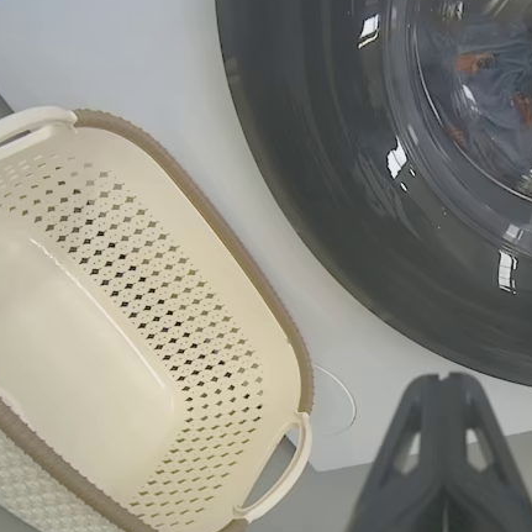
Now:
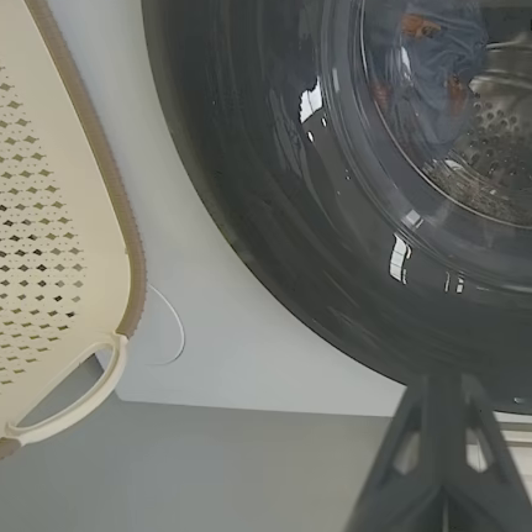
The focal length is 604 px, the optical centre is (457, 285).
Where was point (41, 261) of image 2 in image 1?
[226, 369]
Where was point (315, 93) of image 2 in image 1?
[398, 150]
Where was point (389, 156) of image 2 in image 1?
[483, 185]
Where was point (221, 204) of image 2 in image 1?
[353, 274]
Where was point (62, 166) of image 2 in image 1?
[221, 285]
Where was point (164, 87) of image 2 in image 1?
[279, 191]
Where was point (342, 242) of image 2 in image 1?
[464, 275]
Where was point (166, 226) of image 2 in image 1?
[314, 309]
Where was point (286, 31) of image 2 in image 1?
[362, 109]
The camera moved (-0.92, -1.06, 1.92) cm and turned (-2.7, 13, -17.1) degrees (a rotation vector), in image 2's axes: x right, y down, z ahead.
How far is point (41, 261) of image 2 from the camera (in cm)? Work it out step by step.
Match in image 1: (226, 369)
Lens distortion: too large to triangulate
Estimated depth ≈ 45.4 cm
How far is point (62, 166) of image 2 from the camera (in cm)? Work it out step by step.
Match in image 1: (221, 285)
Lens distortion: too large to triangulate
Estimated depth ≈ 42.8 cm
